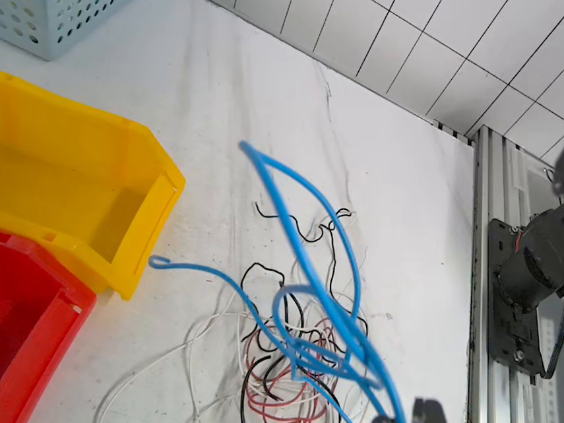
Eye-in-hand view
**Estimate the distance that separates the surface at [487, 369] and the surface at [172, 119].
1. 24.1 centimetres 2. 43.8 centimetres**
2

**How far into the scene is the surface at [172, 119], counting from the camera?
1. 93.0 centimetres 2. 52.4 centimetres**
2

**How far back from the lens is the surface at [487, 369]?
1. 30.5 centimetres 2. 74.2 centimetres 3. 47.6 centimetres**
3

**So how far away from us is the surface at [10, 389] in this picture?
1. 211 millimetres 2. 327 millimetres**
2

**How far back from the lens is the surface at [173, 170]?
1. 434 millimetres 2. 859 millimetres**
1

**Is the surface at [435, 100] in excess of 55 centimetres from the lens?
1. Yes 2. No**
1

